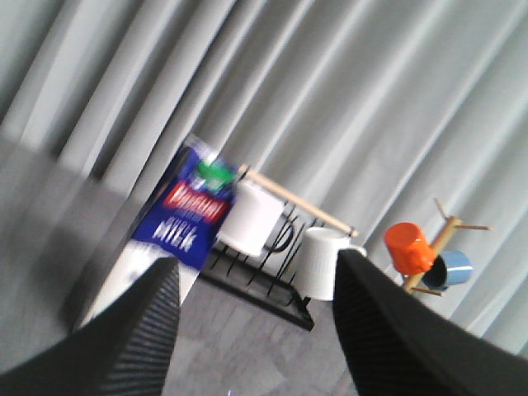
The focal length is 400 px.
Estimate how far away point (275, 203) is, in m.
0.616
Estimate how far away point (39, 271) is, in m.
0.430
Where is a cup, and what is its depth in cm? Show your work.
Position in the image: (322, 243)
Opposite edges: (299, 292), (342, 234)
Apparent size = sqrt((342 - 299)**2 + (292 - 234)**2) = 72 px
Physical size ~ 11.8 cm
Distance from the camera = focal length * physical size / apparent size = 400 * 11.8 / 72 = 65.6 cm
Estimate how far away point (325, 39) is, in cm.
77.6
